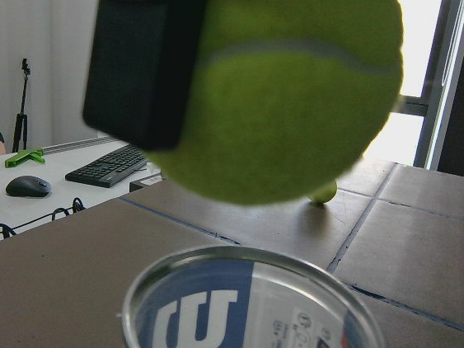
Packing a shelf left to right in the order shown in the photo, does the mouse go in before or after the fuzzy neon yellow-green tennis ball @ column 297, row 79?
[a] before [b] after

a

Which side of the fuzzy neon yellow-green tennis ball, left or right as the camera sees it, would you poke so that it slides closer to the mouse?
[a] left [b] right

b

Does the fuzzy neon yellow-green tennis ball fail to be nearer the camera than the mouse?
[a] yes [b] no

b

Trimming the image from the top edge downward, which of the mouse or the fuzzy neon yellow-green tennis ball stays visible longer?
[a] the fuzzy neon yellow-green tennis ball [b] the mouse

b

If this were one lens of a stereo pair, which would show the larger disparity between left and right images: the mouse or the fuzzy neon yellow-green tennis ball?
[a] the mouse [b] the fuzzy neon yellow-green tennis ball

b

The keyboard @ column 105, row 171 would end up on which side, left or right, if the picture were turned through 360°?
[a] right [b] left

b

